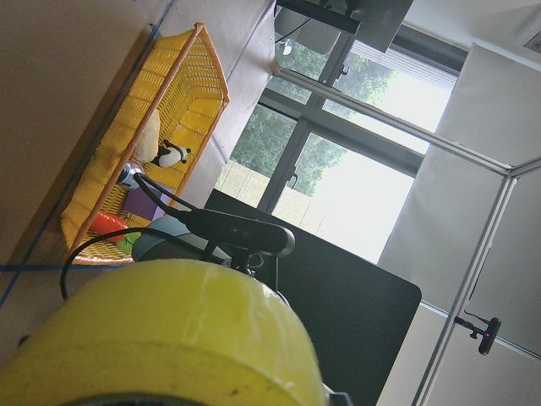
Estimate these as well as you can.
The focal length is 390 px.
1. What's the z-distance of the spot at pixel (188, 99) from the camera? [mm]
The camera is 802 mm from the spot at pixel (188, 99).
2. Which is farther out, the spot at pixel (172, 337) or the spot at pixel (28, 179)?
Farther: the spot at pixel (28, 179)
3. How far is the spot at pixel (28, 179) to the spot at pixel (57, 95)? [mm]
Somewhere around 109 mm.
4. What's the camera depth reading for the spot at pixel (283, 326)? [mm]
About 185 mm.
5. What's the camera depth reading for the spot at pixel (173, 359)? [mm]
Maybe 140 mm.
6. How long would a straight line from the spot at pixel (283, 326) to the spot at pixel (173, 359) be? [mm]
Around 61 mm.
